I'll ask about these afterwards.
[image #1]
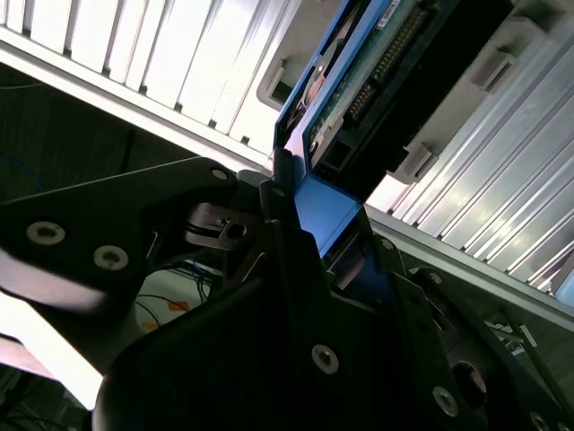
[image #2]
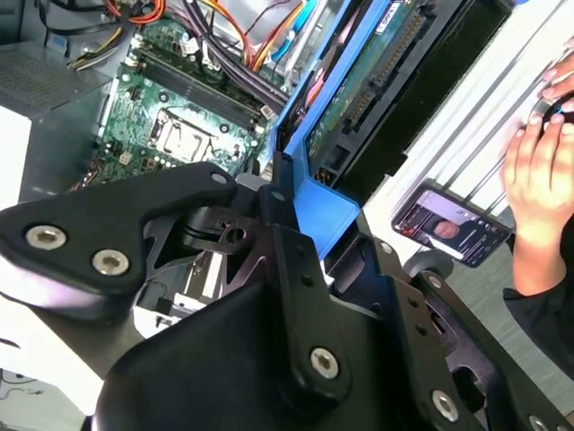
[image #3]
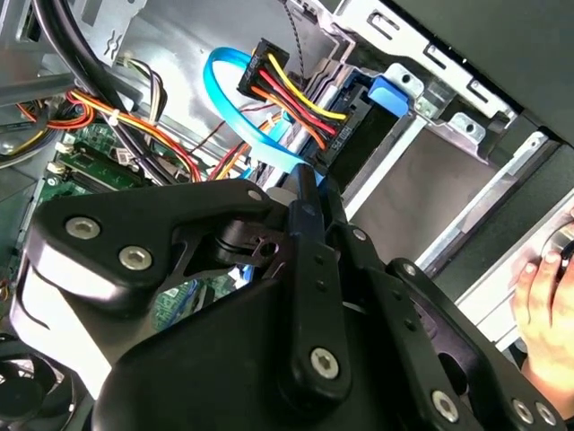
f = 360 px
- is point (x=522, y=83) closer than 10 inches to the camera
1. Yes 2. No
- 1. Yes
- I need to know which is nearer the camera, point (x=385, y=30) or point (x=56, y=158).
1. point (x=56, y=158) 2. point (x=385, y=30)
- 2. point (x=385, y=30)
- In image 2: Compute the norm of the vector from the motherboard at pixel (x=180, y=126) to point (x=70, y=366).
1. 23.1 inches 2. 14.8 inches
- 2. 14.8 inches
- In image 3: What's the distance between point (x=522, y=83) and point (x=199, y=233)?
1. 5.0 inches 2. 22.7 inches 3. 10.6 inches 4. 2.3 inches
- 1. 5.0 inches
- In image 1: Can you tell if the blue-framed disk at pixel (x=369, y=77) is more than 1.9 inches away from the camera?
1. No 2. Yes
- 2. Yes
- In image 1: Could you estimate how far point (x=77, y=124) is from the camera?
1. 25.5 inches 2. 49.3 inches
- 2. 49.3 inches
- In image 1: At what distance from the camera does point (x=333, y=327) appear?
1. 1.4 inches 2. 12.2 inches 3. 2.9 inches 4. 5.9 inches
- 3. 2.9 inches
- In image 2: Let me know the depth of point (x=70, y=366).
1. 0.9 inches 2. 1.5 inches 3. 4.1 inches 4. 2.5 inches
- 4. 2.5 inches
